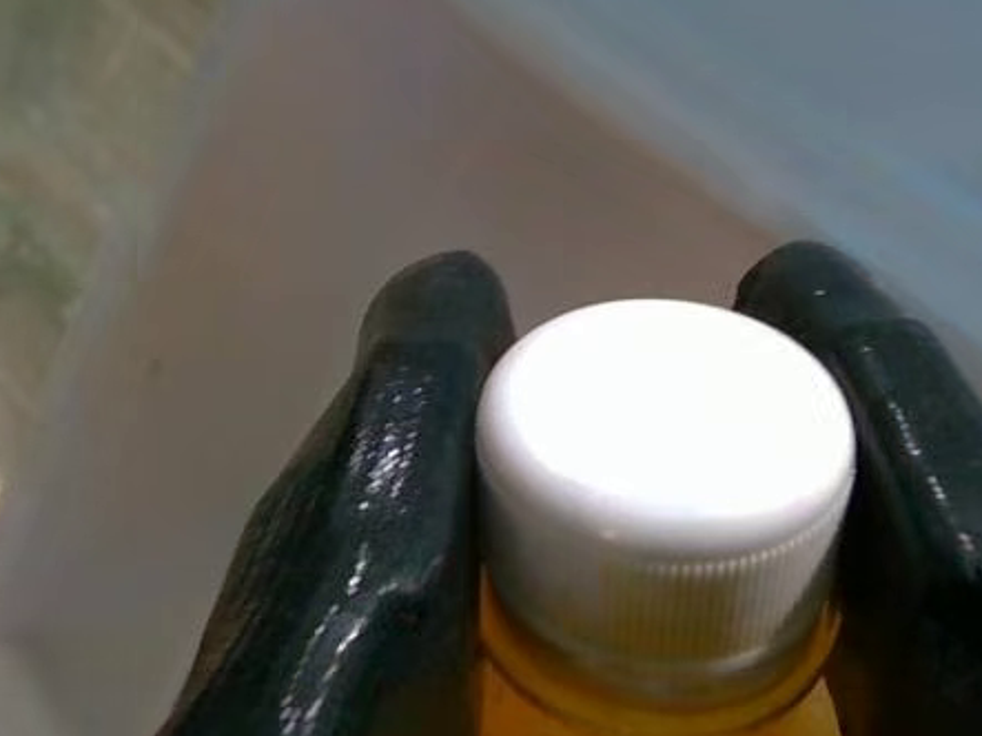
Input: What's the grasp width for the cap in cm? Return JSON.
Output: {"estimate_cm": 2.5}
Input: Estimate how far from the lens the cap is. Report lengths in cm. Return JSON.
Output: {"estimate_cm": 6.3}
